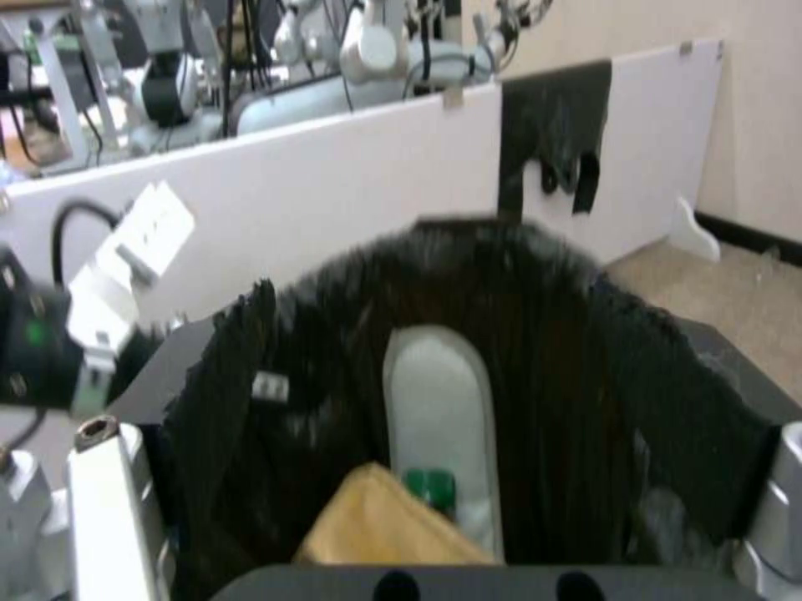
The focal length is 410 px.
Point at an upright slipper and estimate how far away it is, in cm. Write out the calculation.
Position in the image: (435, 401)
Opposite edges: (390, 451), (495, 441)
Span in the image = √((495 − 390)² + (451 − 441)²) = 105 px
True span ≈ 7.7 cm
Depth = focal length × true span / span in the image = 410 × 7.7 / 105 = 30.1 cm
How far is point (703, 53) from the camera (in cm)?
99.6
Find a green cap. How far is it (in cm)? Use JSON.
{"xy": [430, 487], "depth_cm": 27.0}
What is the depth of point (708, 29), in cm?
105.7
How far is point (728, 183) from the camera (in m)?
1.091
